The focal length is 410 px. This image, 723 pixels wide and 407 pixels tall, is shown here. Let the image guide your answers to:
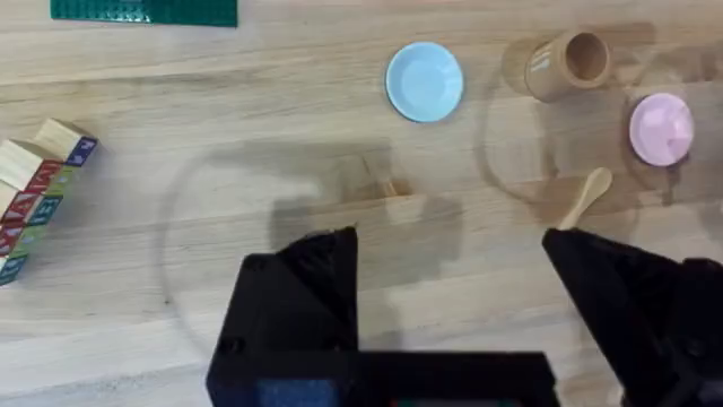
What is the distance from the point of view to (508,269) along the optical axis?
1.455 ft

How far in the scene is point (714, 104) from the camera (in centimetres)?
47.4

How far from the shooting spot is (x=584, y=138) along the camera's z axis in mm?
451

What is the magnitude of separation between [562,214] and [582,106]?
0.119 meters

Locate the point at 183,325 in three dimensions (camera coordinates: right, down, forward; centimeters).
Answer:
(-16.8, 11.3, 39.7)

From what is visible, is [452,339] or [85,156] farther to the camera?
[452,339]

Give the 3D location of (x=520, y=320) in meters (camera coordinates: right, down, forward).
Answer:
(0.176, 0.122, 0.447)

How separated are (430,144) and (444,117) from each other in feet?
0.105

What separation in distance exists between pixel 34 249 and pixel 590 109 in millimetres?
575

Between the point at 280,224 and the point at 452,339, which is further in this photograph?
the point at 452,339

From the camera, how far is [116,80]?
381 millimetres

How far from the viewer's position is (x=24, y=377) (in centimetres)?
37.8

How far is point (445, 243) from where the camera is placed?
432mm

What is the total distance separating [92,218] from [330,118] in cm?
24.3

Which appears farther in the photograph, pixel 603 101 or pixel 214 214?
pixel 603 101

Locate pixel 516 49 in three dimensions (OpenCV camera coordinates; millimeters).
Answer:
(168, -168, 437)

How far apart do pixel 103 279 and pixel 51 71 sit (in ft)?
0.640

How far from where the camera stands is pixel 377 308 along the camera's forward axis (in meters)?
0.424

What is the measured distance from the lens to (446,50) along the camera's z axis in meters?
0.413

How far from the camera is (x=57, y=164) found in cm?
34.1

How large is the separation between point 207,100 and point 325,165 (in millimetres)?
129
